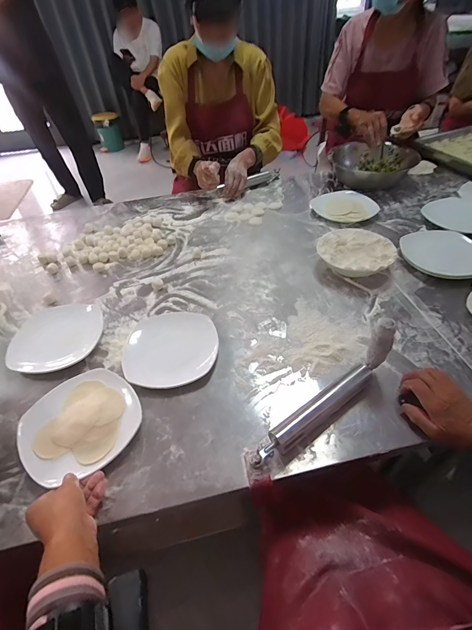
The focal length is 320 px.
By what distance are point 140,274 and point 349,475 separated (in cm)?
64.9

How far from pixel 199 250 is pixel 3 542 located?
68.9 centimetres

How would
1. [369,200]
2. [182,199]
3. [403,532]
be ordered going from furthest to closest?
1. [182,199]
2. [369,200]
3. [403,532]

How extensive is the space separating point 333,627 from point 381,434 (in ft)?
0.80

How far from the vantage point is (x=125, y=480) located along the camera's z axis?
1.557 feet

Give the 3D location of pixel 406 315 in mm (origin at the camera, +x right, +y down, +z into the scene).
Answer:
(356, 2, 677)

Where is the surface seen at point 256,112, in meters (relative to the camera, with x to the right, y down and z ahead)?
(0.076, -0.734, 1.174)

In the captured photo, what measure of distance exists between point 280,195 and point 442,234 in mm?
509

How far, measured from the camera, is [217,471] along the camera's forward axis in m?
0.48

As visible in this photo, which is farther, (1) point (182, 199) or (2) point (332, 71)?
(2) point (332, 71)

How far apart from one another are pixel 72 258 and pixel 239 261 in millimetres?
457

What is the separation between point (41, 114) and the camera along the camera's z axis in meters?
2.19

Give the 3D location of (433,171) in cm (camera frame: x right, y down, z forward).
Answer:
(74.6, -54.1, 122.3)

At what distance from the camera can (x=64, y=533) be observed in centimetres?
35.2

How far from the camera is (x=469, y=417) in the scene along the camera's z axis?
477mm

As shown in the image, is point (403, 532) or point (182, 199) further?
point (182, 199)

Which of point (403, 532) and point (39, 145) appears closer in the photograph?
point (403, 532)

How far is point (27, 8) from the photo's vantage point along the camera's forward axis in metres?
1.78

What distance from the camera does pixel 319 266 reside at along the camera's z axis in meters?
0.81

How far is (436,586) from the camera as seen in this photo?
403 mm

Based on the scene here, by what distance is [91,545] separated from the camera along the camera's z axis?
1.194 ft

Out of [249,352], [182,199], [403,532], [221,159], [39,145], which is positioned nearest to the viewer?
[403,532]

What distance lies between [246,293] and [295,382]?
0.856 ft
